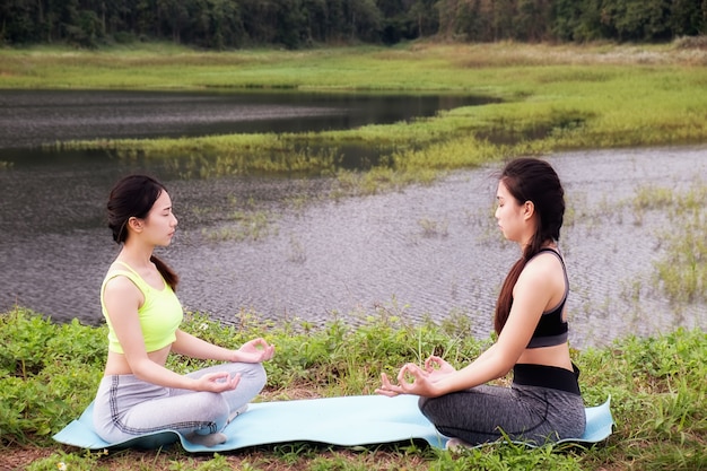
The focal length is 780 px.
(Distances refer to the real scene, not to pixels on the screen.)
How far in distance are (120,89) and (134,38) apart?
29433 mm

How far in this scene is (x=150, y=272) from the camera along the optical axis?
3205 mm

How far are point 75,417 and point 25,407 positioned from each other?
21cm

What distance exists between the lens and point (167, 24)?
71.9m

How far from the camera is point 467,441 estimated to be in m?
3.12

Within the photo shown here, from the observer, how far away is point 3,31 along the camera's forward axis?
181 feet

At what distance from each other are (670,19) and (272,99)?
38081mm

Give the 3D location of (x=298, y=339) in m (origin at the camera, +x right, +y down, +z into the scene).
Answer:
(-0.34, 0.64, 4.83)

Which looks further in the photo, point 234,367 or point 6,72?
point 6,72

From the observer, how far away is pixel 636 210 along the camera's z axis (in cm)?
1216

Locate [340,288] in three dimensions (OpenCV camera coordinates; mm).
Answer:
(-149, 607, 8977)

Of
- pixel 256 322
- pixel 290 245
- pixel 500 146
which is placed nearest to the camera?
pixel 256 322

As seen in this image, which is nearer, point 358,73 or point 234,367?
point 234,367

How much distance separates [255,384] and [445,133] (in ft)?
60.7

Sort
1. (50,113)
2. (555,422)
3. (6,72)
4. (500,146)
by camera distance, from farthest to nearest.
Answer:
(6,72) → (50,113) → (500,146) → (555,422)

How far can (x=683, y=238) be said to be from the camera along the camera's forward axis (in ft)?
34.6

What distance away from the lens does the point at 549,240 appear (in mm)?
3023

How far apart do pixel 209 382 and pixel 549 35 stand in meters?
75.9

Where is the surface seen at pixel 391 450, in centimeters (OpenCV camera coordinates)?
(16, 88, 322)

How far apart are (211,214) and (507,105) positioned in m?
17.3

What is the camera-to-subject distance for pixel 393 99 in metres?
33.5

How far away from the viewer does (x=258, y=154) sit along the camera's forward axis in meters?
18.5

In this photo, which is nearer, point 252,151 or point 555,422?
point 555,422
